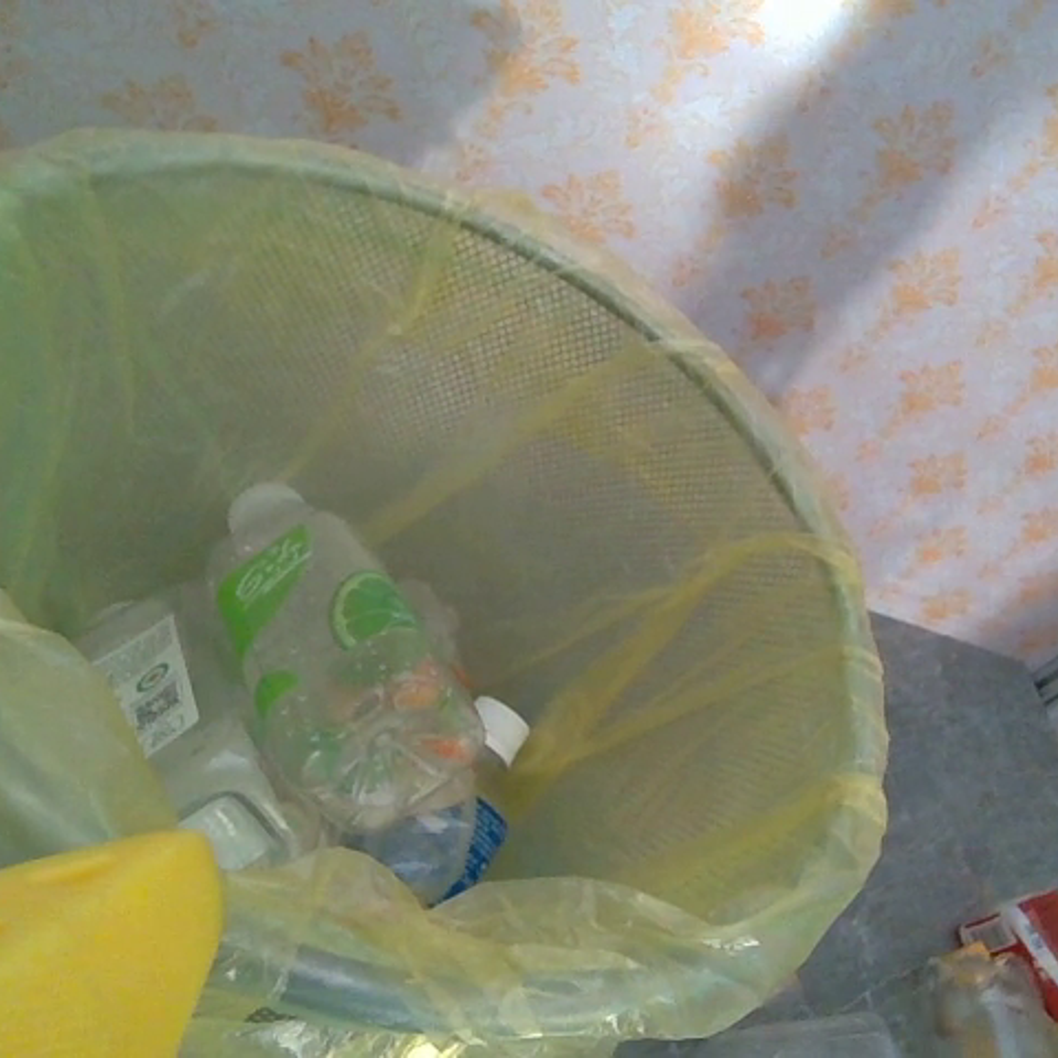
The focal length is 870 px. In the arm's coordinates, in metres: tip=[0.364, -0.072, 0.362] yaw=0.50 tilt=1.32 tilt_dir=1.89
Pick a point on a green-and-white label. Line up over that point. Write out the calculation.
Green-and-white label: pixel (256, 589)
Where the gripper would land: (406, 1020)
Gap right in the image ≈ -0.040 m
Gap up in the image ≈ 0.162 m
Image right, in the arm's axes = (cos(yaw), sin(yaw)) = (cos(0.50), sin(0.50)) = (0.878, 0.479)
Image up, in the arm's axes = (-sin(yaw), cos(yaw)) = (-0.479, 0.878)
Move = gap right · image right + gap up · image up = -0.040 · (0.878, 0.479) + 0.162 · (-0.479, 0.878) = (-0.113, 0.123) m
Goal = tip + move = (0.364, -0.072) + (-0.113, 0.123) = (0.251, 0.051) m
Length of the move = √((-0.113)² + 0.123²) = 0.167 m
Lined up before the move (within 0.02 m)? 0.167 ≥ 0.02, so no
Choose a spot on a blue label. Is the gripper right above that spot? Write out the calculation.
Blue label: pixel (492, 827)
Where the gripper would land: (406, 1020)
Gap right in the image ≈ 0.089 m
Gap up in the image ≈ 0.140 m
Image right, in the arm's axes = (cos(yaw), sin(yaw)) = (cos(0.50), sin(0.50)) = (0.878, 0.479)
Image up, in the arm's axes = (-sin(yaw), cos(yaw)) = (-0.479, 0.878)
Move = gap right · image right + gap up · image up = 0.089 · (0.878, 0.479) + 0.140 · (-0.479, 0.878) = (0.011, 0.166) m
Goal = tip + move = (0.364, -0.072) + (0.011, 0.166) = (0.375, 0.094) m
Length of the move = √(0.011² + 0.166²) = 0.166 m
Lined up (within 0.02 m)? 0.166 ≥ 0.02, so no
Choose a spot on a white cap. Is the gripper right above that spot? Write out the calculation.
White cap: pixel (261, 497)
Where the gripper would land: (406, 1020)
Gap right in the image ≈ -0.053 m
Gap up in the image ≈ 0.225 m
Image right, in the arm's axes = (cos(yaw), sin(yaw)) = (cos(0.50), sin(0.50)) = (0.878, 0.479)
Image up, in the arm's axes = (-sin(yaw), cos(yaw)) = (-0.479, 0.878)
Move = gap right · image right + gap up · image up = -0.053 · (0.878, 0.479) + 0.225 · (-0.479, 0.878) = (-0.154, 0.172) m
Goal = tip + move = (0.364, -0.072) + (-0.154, 0.172) = (0.210, 0.100) m
Length of the move = √((-0.154)² + 0.172²) = 0.231 m
Lined up (within 0.02 m)? 0.231 ≥ 0.02, so no
